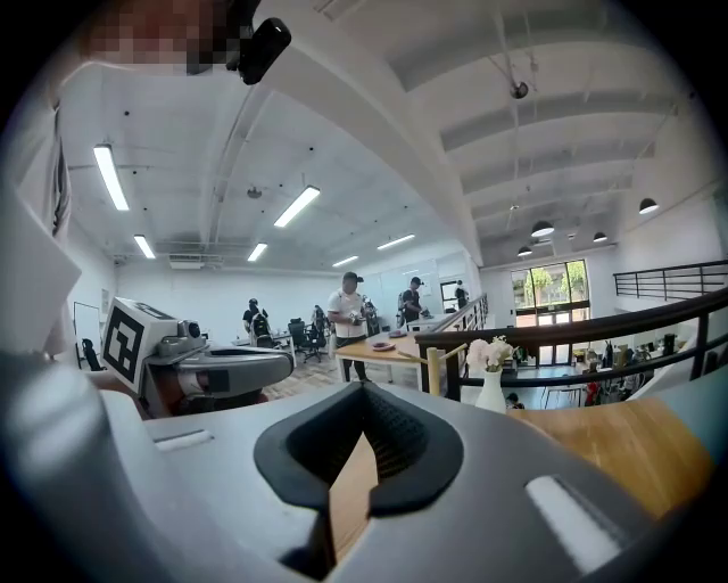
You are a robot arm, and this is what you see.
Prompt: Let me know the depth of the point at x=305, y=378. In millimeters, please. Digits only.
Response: 2913

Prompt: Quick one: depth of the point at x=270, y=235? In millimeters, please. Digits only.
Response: 4717

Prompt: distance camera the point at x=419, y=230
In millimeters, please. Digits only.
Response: 5372

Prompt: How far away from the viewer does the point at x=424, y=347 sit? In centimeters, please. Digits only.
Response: 83.8

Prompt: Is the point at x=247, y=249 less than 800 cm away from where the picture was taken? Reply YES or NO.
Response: YES

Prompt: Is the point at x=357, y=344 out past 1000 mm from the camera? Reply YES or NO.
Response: YES

